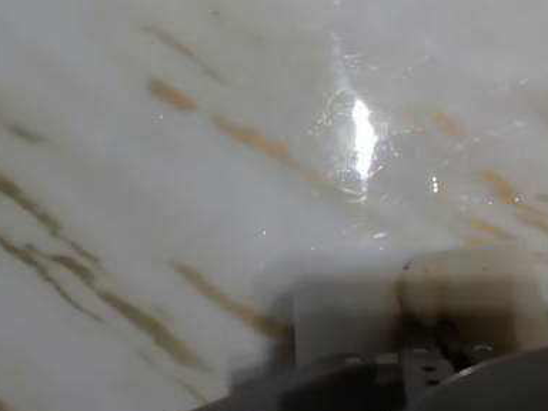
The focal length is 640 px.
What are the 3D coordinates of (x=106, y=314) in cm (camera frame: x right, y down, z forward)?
(-6.4, 4.2, 25.5)

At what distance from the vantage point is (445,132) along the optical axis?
0.24 m

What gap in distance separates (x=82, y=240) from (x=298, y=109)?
98 mm

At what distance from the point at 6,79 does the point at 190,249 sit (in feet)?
0.32

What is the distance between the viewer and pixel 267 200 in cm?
25.1

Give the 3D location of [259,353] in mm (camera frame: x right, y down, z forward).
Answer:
(-6, 57, 250)

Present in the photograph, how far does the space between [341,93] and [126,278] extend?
11.0cm

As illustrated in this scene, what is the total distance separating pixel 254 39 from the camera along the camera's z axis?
9.95 inches

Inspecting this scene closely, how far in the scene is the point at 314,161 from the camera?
0.25 metres

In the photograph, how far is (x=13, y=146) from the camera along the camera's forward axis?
0.854ft

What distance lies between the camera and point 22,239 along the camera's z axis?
25.9 centimetres

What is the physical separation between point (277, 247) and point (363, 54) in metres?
0.08

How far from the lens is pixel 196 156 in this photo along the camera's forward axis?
254 mm

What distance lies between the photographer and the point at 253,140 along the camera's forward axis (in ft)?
0.83

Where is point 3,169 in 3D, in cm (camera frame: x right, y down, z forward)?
(-10.5, -1.4, 26.0)

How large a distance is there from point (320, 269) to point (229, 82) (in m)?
0.08

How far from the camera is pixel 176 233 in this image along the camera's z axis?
0.25 meters

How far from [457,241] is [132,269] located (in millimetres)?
126
